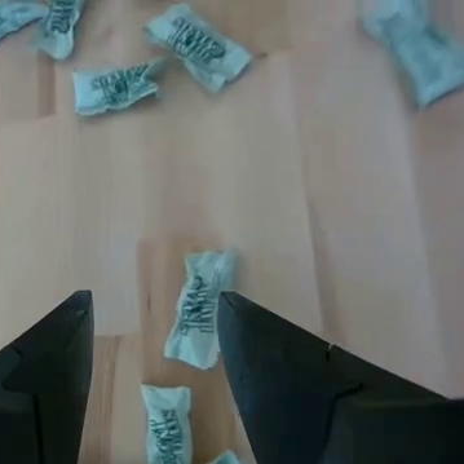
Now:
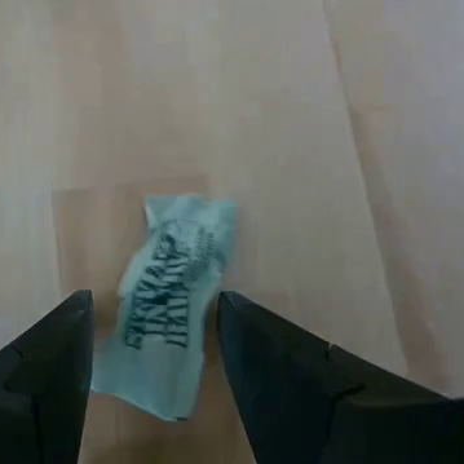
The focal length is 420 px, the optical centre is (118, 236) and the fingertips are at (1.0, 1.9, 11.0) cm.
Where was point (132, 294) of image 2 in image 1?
[181, 308]
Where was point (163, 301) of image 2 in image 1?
[198, 310]
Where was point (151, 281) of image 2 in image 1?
[190, 300]
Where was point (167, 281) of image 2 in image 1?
[198, 300]
